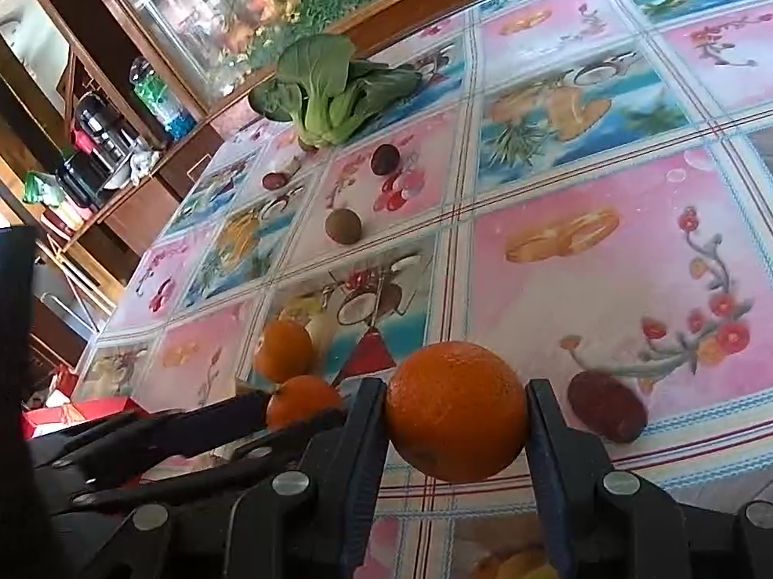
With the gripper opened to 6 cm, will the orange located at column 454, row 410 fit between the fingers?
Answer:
Yep.
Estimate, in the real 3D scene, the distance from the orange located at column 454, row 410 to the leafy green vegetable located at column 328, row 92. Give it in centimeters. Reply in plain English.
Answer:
The distance of the orange located at column 454, row 410 from the leafy green vegetable located at column 328, row 92 is about 36.0 cm.
